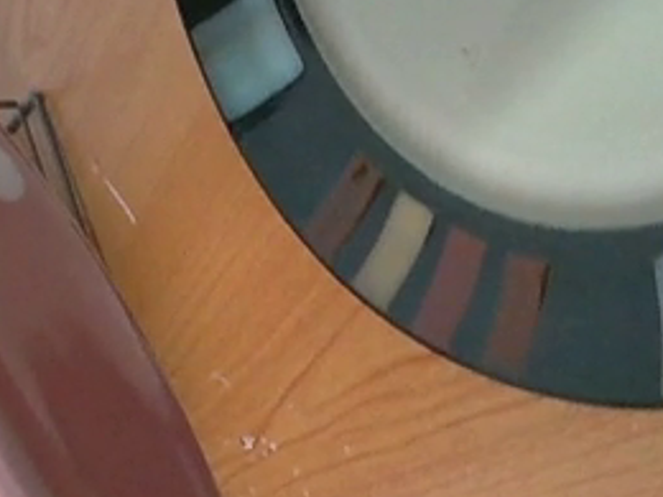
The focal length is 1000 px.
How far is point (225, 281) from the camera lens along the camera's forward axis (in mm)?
341

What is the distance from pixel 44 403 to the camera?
7.1 cm

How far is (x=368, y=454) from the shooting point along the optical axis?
0.306m

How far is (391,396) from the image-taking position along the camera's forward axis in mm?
290

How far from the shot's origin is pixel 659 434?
8.77 inches

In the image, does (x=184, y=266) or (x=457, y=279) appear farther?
(x=184, y=266)

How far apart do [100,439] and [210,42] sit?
20.2 cm

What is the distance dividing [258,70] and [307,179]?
0.031 meters

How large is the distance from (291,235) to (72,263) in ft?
0.738

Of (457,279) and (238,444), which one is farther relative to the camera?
(238,444)

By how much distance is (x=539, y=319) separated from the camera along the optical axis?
20.8cm

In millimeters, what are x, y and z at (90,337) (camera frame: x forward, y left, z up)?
(78, 19, -7)

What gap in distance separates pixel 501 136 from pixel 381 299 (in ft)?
0.155

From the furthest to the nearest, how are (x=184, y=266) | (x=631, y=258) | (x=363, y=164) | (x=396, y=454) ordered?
(x=184, y=266), (x=396, y=454), (x=363, y=164), (x=631, y=258)

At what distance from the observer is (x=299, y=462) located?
337 millimetres

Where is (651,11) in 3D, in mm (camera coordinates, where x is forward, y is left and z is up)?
(187, -55, 41)

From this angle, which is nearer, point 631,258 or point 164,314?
point 631,258

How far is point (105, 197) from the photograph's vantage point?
1.292 ft

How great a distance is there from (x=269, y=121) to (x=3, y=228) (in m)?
0.186

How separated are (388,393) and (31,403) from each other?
22.6cm

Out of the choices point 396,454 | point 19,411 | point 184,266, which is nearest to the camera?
point 19,411

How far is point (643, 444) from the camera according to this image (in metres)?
0.226

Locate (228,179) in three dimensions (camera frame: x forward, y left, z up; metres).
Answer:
(0.324, 0.034, 0.022)
